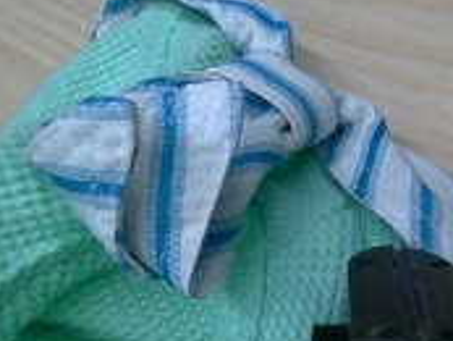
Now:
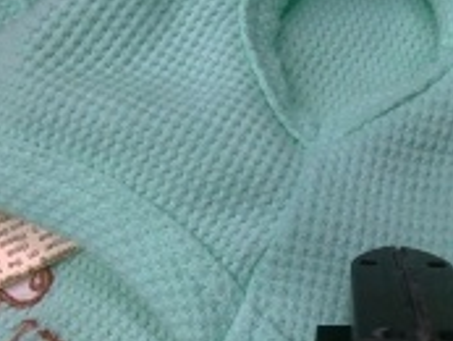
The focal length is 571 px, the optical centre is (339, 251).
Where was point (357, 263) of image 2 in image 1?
on the gripper
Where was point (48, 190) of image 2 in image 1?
out of view
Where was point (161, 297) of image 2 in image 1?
out of view
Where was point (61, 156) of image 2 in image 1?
out of view
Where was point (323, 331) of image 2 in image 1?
on the gripper
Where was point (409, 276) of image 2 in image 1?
on the gripper
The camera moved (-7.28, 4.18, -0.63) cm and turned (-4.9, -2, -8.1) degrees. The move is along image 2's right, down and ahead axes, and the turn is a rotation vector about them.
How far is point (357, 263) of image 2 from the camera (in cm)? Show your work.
Same point in image 1: it moves with the camera, so can't triangulate
Depth ≈ 9.1 cm
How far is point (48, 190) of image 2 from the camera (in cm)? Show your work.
Same point in image 1: out of view, so can't triangulate
Depth ≈ 10.2 cm
